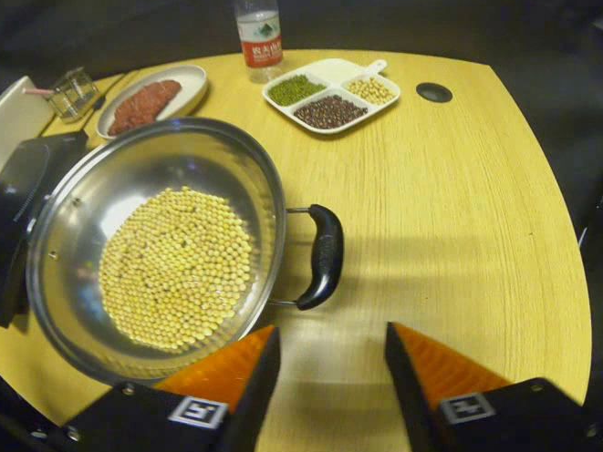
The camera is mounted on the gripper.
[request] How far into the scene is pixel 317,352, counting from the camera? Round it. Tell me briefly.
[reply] Pixel 317,352 lies at roughly 21 centimeters from the camera.
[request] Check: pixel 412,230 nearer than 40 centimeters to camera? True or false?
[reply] True.
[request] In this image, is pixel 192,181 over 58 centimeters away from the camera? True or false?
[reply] False.
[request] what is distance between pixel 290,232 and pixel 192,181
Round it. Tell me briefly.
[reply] The segment joining pixel 290,232 and pixel 192,181 has a length of 13 centimeters.
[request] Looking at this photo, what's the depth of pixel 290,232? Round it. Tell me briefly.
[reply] Relative to the camera, pixel 290,232 sits at a depth of 27 centimeters.
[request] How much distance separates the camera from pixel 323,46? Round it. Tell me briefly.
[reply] The depth of pixel 323,46 is 46 centimeters.
